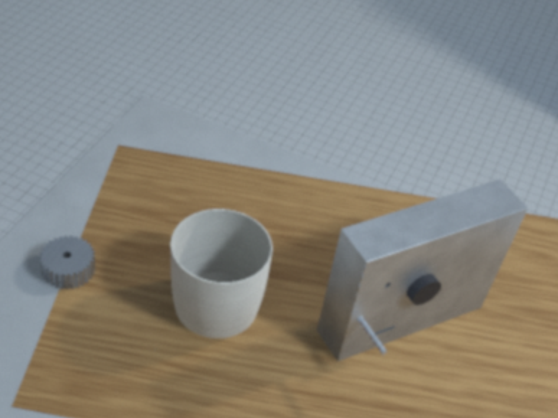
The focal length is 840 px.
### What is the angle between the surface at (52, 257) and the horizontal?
roughly 0°

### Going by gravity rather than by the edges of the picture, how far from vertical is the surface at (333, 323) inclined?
roughly 0°

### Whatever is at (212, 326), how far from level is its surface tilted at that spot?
roughly 84°

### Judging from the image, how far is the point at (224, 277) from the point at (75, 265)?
roughly 0.146 metres

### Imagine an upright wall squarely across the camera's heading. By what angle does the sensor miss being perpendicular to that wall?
roughly 46°

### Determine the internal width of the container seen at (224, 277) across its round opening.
roughly 0.088 metres

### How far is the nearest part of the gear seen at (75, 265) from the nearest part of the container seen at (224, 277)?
roughly 0.082 metres

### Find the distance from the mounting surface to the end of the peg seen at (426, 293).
roughly 0.010 metres

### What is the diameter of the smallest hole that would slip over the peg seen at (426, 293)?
roughly 0.030 metres

